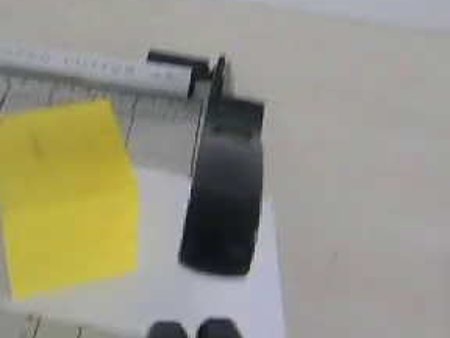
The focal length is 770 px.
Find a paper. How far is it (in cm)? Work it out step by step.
Position in the image: (63, 171)
Endpoints: (53, 106), (80, 283)
Size in pixels = √((80 − 53)² + (283 − 106)²) = 179 px
True size ≈ 8.7 cm
Distance = focal length × true size / size in pixels = 770 × 8.7 / 179 = 37.4 cm
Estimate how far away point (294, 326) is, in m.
0.42
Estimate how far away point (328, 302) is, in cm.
43.1
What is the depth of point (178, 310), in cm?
37.7
